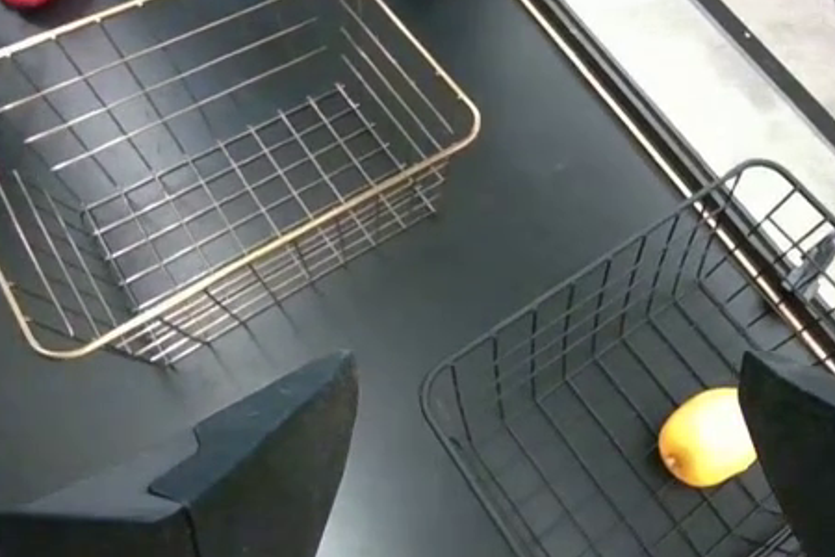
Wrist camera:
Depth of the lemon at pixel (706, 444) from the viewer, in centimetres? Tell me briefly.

39.2 cm or so.

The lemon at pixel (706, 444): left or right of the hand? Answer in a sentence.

I'm going with right.

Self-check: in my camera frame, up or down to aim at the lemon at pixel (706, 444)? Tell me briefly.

Down from the camera's view.

